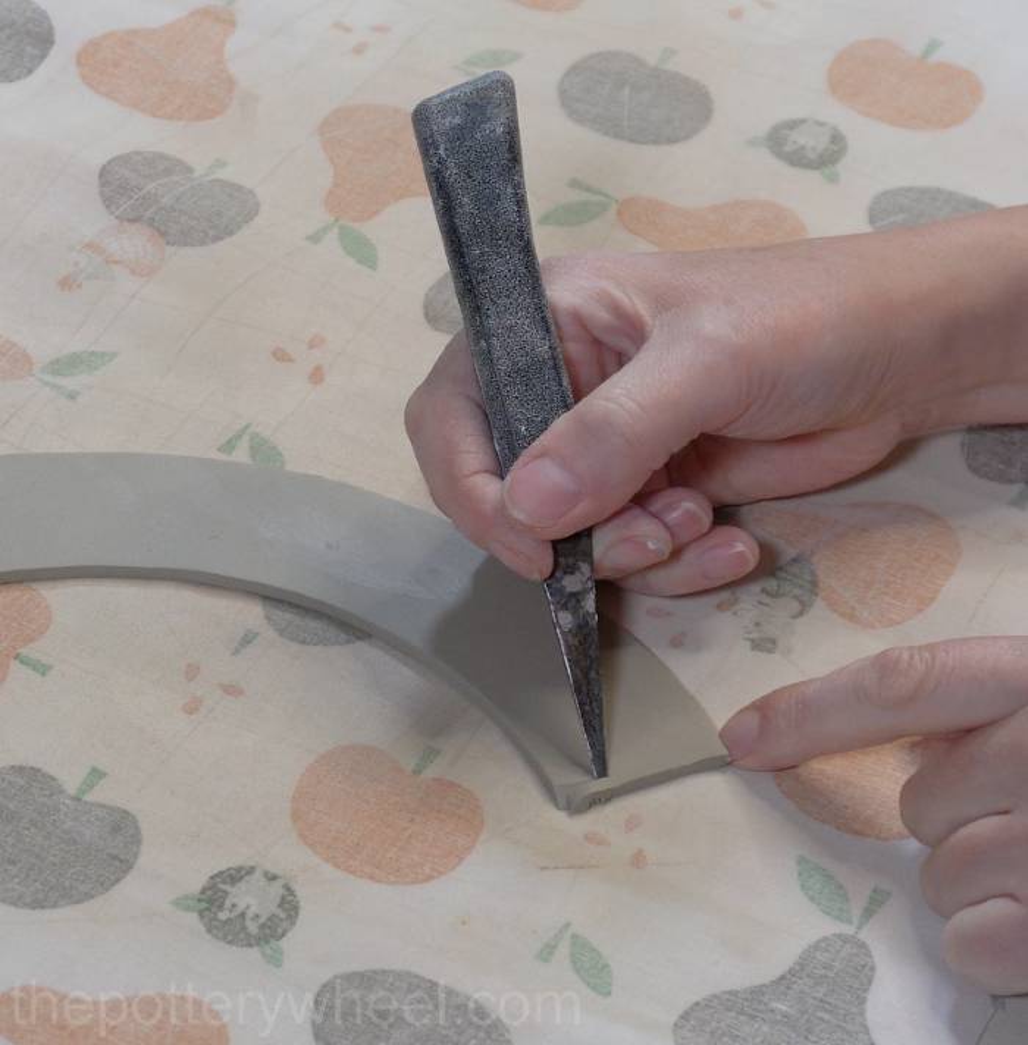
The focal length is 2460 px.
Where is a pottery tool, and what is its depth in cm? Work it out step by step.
Position in the image: (508, 330)
Opposite edges: (461, 84), (602, 771)
Apparent size = √((602 − 461)² + (771 − 84)²) = 701 px
Actual size ≈ 17.5 cm
Depth = focal length × actual size / apparent size = 2460 × 17.5 / 701 = 61.4 cm
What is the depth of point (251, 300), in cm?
72.7
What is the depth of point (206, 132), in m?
0.774
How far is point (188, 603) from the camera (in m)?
0.650
